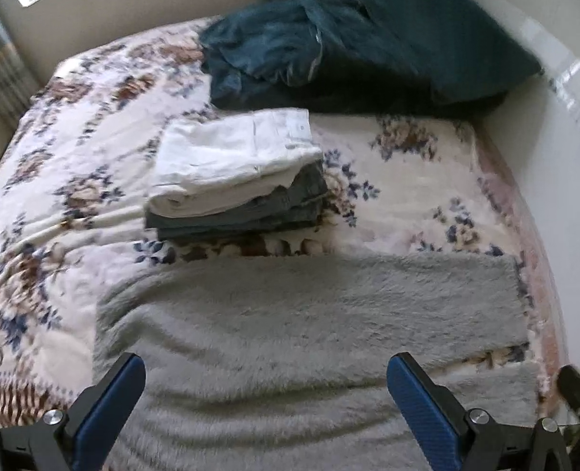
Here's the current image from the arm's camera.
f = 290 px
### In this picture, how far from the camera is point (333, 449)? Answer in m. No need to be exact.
0.36 m

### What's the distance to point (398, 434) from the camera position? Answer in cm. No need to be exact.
37 cm

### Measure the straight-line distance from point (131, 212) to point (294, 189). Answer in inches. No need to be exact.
14 in

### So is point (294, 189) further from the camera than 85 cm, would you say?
no

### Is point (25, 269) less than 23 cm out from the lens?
no

